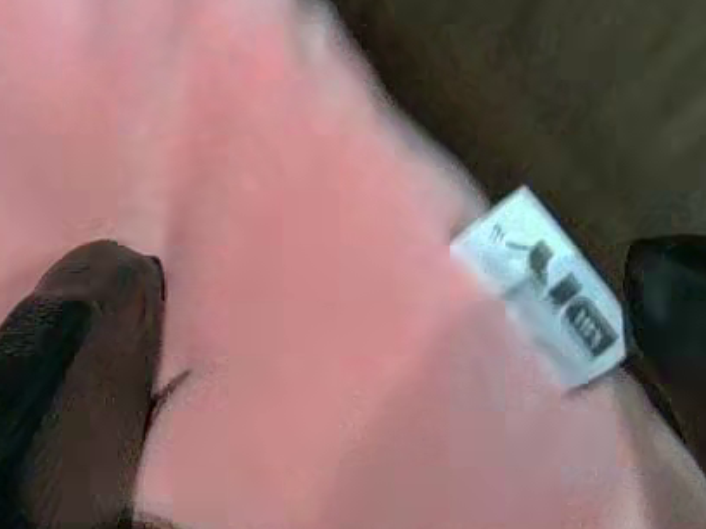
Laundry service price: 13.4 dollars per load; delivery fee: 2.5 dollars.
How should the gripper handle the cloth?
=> Pinch it gently, without tugging the tag
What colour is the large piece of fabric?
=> The fabric is pink.
How far into the scene is the spot at [14, 25], counting from the camera?
=> around 107 mm
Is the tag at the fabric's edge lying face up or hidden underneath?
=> Face up, print showing
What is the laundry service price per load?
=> 13.4 dollars
